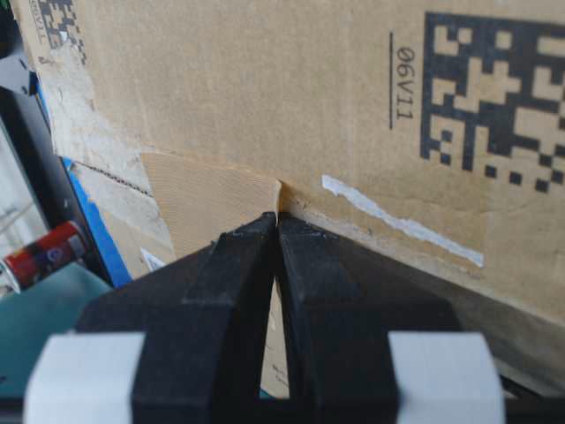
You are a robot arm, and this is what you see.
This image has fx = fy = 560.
farther object (the point at column 416, row 102 | the point at column 28, row 44) - the point at column 28, row 44
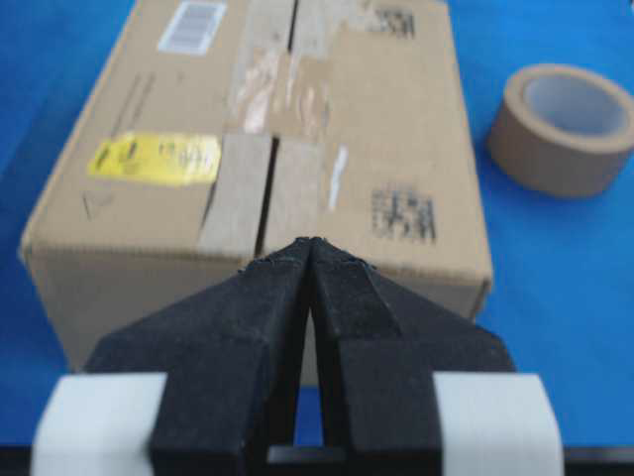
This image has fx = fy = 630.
farther object (the point at column 575, row 94 | the point at column 140, row 179) - the point at column 575, row 94
